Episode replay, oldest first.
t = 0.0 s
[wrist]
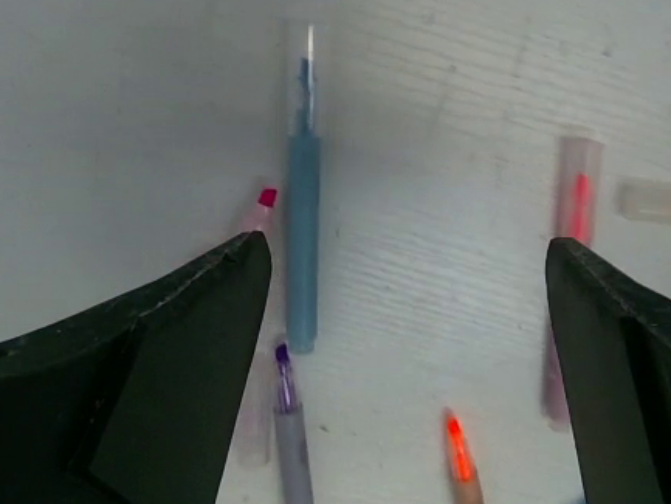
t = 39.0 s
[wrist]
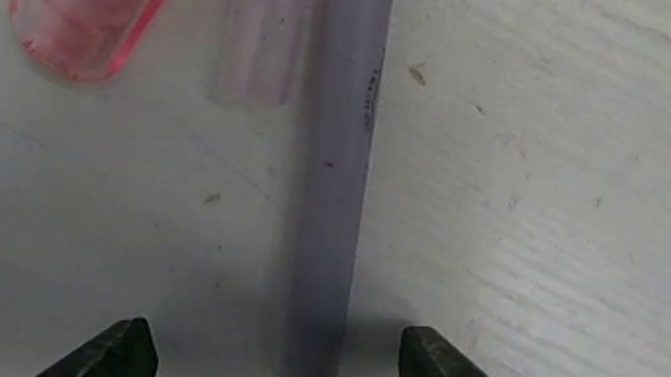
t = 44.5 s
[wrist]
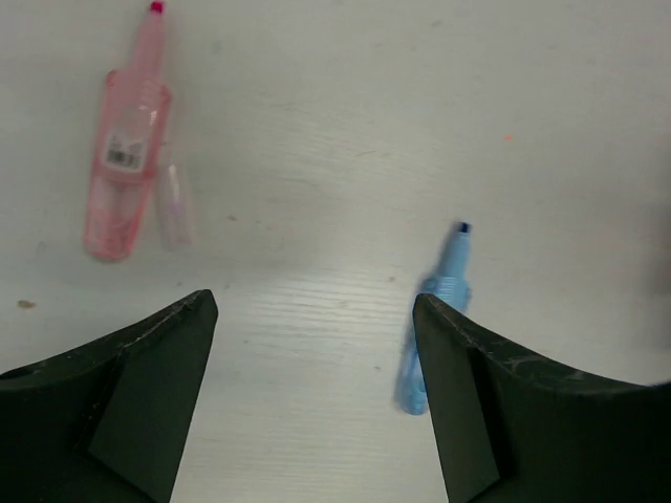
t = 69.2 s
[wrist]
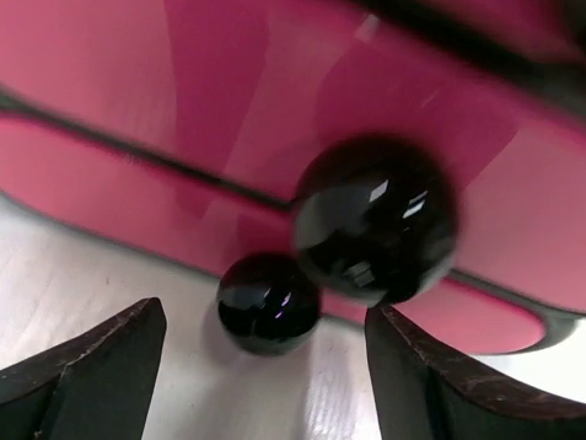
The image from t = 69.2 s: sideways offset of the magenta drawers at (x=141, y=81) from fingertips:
20 mm to the left
